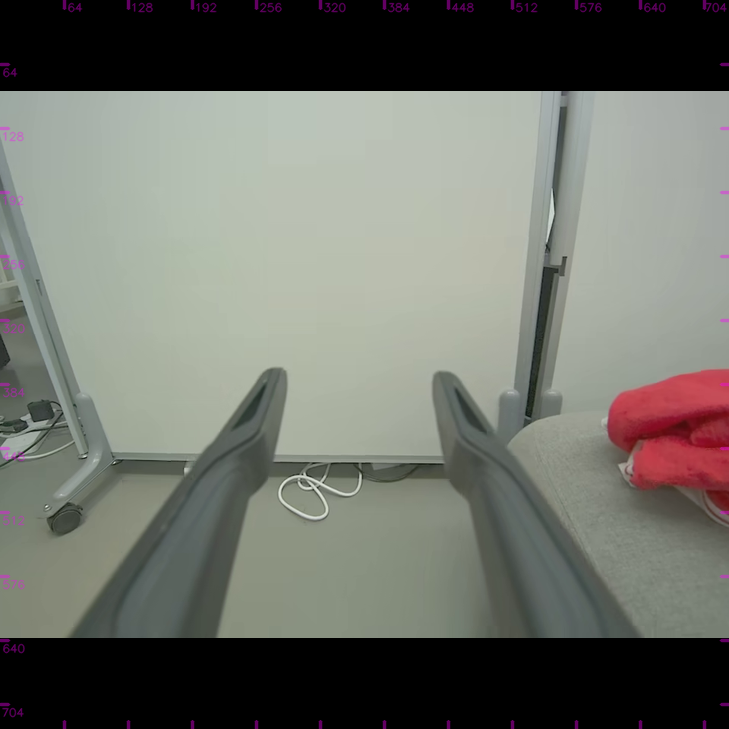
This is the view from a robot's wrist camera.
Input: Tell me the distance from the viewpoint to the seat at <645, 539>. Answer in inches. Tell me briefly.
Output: About 11.1 in.
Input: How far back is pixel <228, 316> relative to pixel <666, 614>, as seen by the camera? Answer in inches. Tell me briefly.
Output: By about 20.5 in.
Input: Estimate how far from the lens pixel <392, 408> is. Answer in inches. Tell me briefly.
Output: It's about 31.7 in away.
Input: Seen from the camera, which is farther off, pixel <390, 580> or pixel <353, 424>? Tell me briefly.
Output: Farther: pixel <353, 424>
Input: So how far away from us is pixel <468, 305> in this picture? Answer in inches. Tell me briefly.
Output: It's 27.7 in away.
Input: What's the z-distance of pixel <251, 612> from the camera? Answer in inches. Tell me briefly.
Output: About 24.1 in.
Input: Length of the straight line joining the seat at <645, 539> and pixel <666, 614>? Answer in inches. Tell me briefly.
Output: About 2.4 in.
